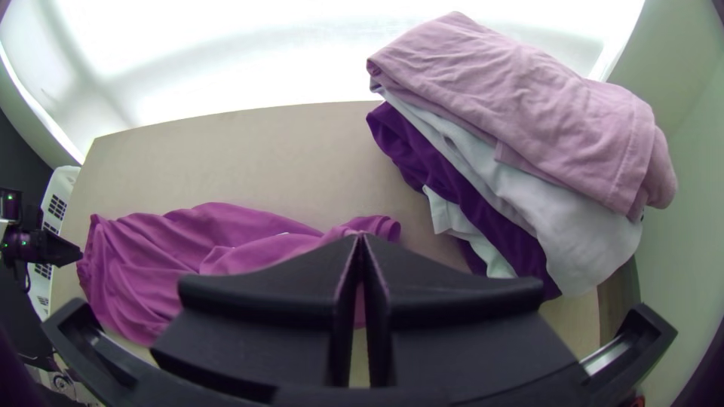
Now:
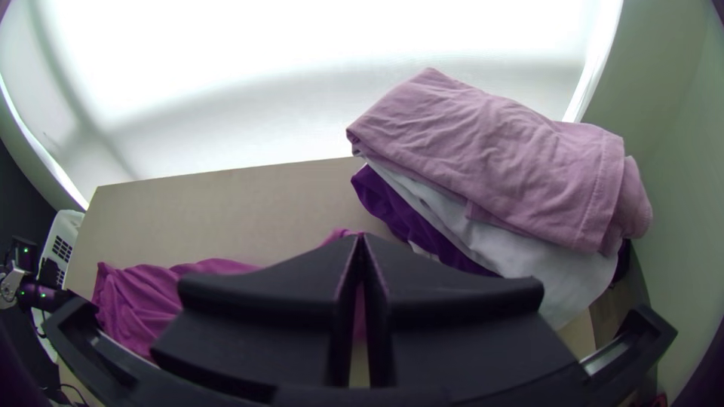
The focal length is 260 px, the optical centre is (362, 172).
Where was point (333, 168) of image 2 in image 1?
[344, 110]
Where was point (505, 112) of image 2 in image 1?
[537, 59]
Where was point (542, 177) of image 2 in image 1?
[577, 124]
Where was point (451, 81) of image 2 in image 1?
[478, 26]
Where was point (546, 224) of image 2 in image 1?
[581, 173]
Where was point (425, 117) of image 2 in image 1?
[453, 53]
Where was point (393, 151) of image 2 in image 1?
[418, 83]
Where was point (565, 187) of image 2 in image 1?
[600, 137]
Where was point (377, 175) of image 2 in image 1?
[396, 111]
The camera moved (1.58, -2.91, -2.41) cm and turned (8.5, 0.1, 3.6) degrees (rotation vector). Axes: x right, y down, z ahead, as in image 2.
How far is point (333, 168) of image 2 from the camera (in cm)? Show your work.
Same point in image 1: (344, 110)
Lens distortion: small
With the camera's turn undone = (344, 110) rotated by (-8.5, -0.1, -3.6) degrees = (341, 151)
Parallax in y = 151 - 168 = -17 px
Pixels from centre = 151 - 172 = -21 px
Depth = (focal length * move down - pixels from centre * move ahead) / parallax = (260 * (-2.91) - (-21) * (-2.41)) / (-17) = (-756.6 - 50.61) / (-17) = -807.21 / (-17) = 47.5 cm
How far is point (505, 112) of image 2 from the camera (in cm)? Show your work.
Same point in image 1: (537, 59)
Lens distortion: too large to triangulate
Depth ≈ 22.6 cm
